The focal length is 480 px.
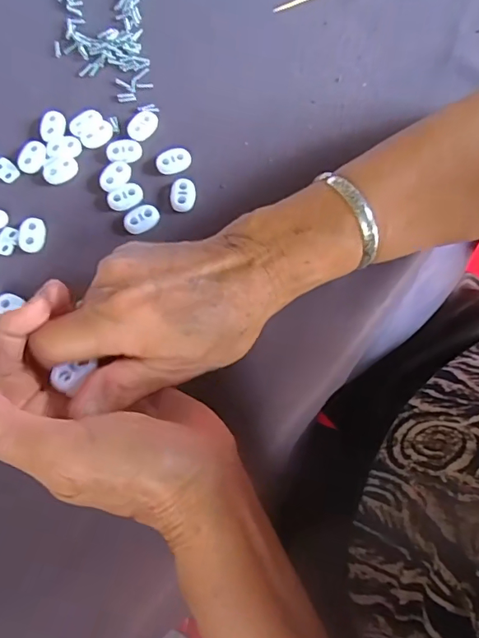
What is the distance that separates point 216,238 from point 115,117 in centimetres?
13.8

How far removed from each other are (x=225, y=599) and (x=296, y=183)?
0.811 feet

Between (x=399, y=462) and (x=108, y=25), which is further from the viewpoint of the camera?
(x=108, y=25)

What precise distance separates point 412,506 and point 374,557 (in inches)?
1.70

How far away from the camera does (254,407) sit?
0.882 feet

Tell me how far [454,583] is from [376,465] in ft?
0.26

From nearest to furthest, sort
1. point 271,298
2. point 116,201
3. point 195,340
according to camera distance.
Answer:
point 195,340, point 271,298, point 116,201

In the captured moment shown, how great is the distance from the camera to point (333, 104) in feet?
1.13

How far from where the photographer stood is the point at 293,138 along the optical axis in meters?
0.33

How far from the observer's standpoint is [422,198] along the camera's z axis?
0.862ft

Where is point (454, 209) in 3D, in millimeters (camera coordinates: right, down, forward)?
(119, -61, 272)

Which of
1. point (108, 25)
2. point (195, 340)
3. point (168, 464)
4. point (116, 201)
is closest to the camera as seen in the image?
point (168, 464)

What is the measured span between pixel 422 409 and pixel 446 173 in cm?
14.1

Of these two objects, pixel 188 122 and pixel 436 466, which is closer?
pixel 436 466

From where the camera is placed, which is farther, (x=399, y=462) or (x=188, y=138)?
(x=188, y=138)

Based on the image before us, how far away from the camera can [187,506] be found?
7.39 inches

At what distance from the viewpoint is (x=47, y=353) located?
0.709ft

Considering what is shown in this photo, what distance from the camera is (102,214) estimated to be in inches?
12.21

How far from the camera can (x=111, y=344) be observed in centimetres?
21.2

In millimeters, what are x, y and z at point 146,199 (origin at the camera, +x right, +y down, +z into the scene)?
(-61, -77, 312)

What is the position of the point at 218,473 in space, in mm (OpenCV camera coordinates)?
(-9, 65, 200)

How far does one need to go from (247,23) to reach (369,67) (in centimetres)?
9.6

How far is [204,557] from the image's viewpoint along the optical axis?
19.0 cm
